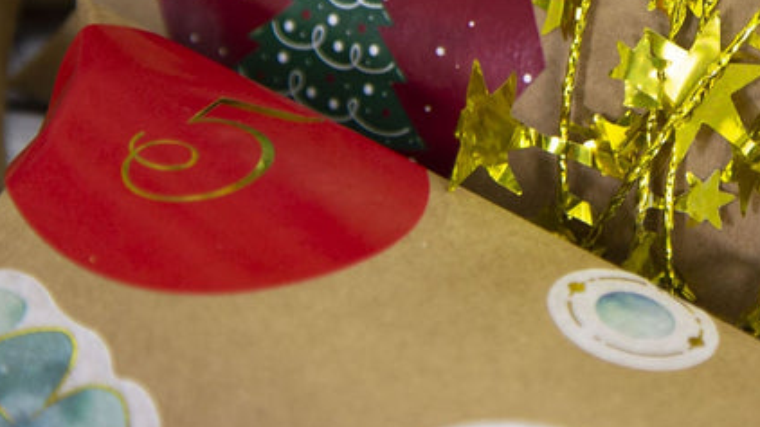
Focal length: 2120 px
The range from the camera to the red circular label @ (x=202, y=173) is 0.23 m.
